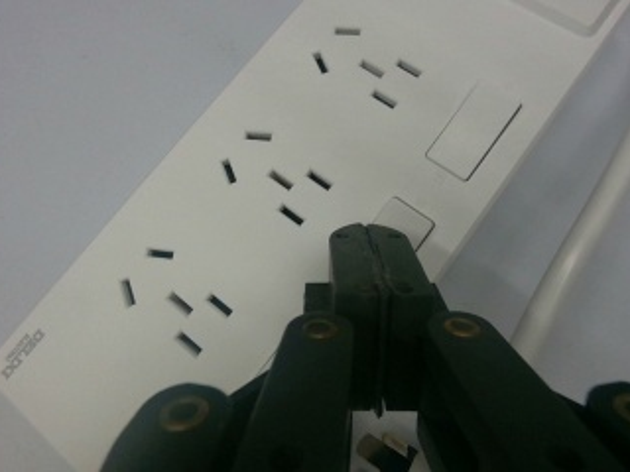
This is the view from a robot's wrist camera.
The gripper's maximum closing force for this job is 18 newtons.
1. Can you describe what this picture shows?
A dark gripper with closed jaws is positioned over a white power strip with several sockets and switches, with a white cable beside it on a pale surface.
2. Which is farther away in this picture, the point at (231, 376) or the point at (491, 272)? Answer in a sentence.
Of the point at (231, 376) and the point at (491, 272), the one sitting further away is the point at (491, 272).
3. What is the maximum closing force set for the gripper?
The maximum closing force is 18 newtons.
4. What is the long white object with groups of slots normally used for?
Plugging in electrical devices
5. how far away is the point at (516, 189) from the camera in this shot
Roughly is fine. Answer in a sentence.
In camera coordinates, the point at (516, 189) has a depth of 138 millimeters.
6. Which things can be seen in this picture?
Power strip, white cable, dark gripper
7. What distance separates the rocker switch at (408, 223) from the point at (491, 272)? Roughly is fine. Answer in a sentence.
The straight-line distance between the rocker switch at (408, 223) and the point at (491, 272) is 38 millimeters.
